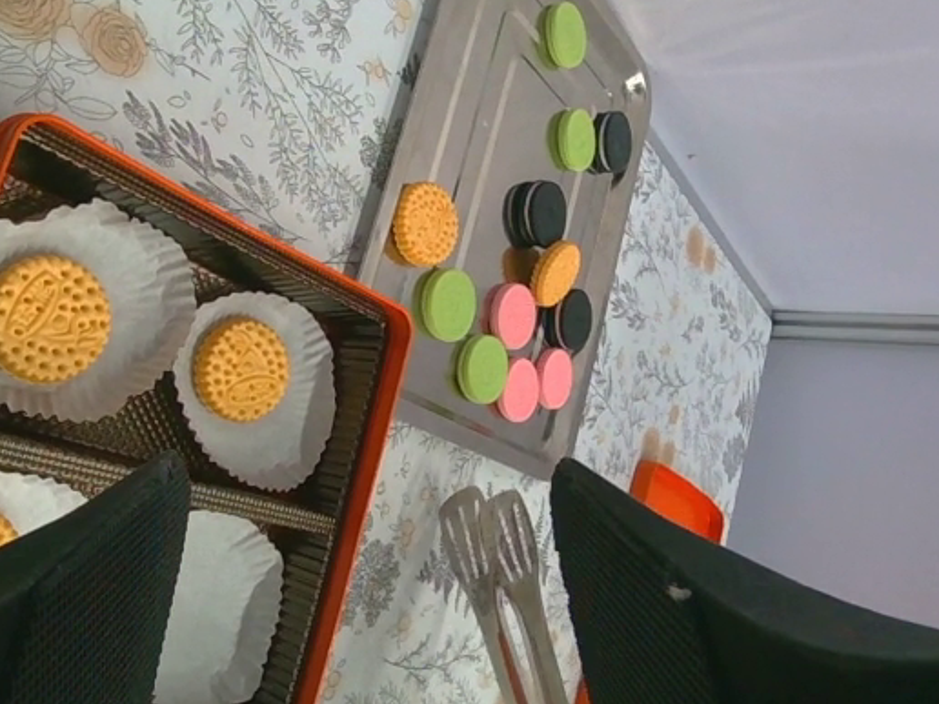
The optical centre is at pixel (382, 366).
Prompt: Give the vector from the gripper fingertips to the pleated white paper liner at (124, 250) in centimetres, in the camera frame with x right, y down, z forward.
Response: -9.9, -6.5, 15.7

